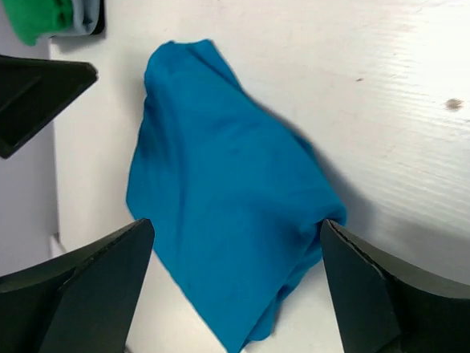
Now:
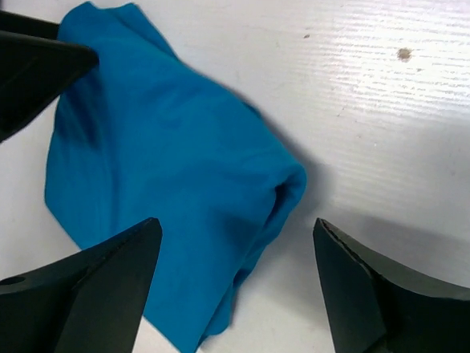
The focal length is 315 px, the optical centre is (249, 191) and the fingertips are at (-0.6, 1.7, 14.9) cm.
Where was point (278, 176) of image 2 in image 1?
[320, 212]
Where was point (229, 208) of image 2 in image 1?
[276, 232]
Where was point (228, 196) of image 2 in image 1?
[276, 221]
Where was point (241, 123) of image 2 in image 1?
[292, 158]
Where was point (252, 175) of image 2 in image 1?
[297, 207]
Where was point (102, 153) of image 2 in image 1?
[173, 170]
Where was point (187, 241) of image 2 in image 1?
[238, 255]
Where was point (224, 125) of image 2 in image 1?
[277, 158]
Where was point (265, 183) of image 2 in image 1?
[307, 217]
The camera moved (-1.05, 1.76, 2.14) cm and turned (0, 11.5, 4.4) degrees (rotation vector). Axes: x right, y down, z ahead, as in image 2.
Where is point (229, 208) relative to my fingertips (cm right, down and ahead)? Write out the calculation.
Same point in image 1: (276, 232)
Lens distortion: small
With the camera's turn undone = (276, 232) rotated by (0, -11.5, -4.4) degrees = (216, 232)
Shift in y = 232 − 208 = 24 px
Pixels from centre = 232 − 191 = 41 px
Depth = (focal length × move down − pixels from centre × move ahead) ÷ shift = (315 × 1.76 − 41 × 2.14) ÷ 24 = (554.4 − 87.74) ÷ 24 = 466.66 ÷ 24 = 19.4 cm
Right of the camera = (x − centre x) × depth ÷ focal length = (229 − 249) × 19.4 ÷ 315 = -1.2 cm
Down from the camera = (y − centre y) × depth ÷ focal length = (208 − 191) × 19.4 ÷ 315 = 1.0 cm
From the fingertips = (right, down, depth) − fingertips = (-1.2, 1.0, 19.4) − (-0.6, 1.7, 14.9) = (-0.6, -0.7, 4.5) cm
Between the fingers? no
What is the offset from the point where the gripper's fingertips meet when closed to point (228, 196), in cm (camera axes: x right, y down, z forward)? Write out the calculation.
Same point in image 1: (276, 221)
Lens distortion: small
With the camera's turn undone = (276, 221) rotated by (0, -11.5, -4.4) degrees = (215, 221)
Shift in y = 221 − 196 = 25 px
Pixels from centre = 221 − 191 = 30 px
Depth = (focal length × move down − pixels from centre × move ahead) ÷ shift = (315 × 1.76 − 30 × 2.14) ÷ 25 = (554.4 − 64.2) ÷ 25 = 490.2 ÷ 25 = 19.6 cm
Right of the camera = (x − centre x) × depth ÷ focal length = (228 − 249) × 19.6 ÷ 315 = -1.3 cm
Down from the camera = (y − centre y) × depth ÷ focal length = (196 − 191) × 19.6 ÷ 315 = 0.3 cm
From the fingertips = (right, down, depth) − fingertips = (-1.3, 0.3, 19.6) − (-0.6, 1.7, 14.9) = (-0.7, -1.4, 4.7) cm
Between the fingers? no
